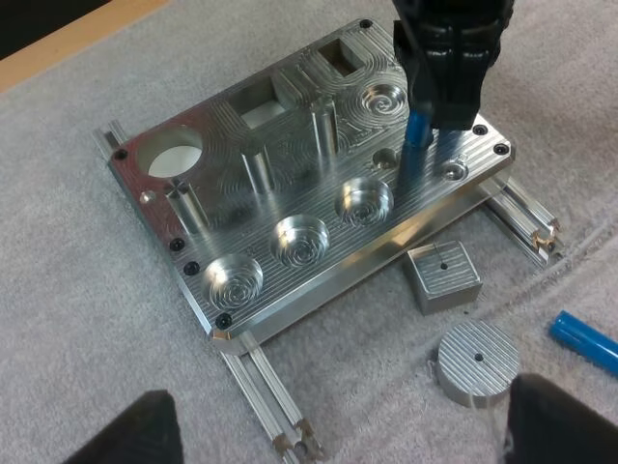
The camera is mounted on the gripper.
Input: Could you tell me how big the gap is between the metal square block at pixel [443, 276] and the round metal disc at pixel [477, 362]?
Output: 0.021m
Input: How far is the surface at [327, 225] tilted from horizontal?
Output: 2 degrees
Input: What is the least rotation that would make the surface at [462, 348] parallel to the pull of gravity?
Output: 88 degrees
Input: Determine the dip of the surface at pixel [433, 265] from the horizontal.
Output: 2 degrees
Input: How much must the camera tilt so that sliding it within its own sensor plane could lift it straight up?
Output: 59 degrees
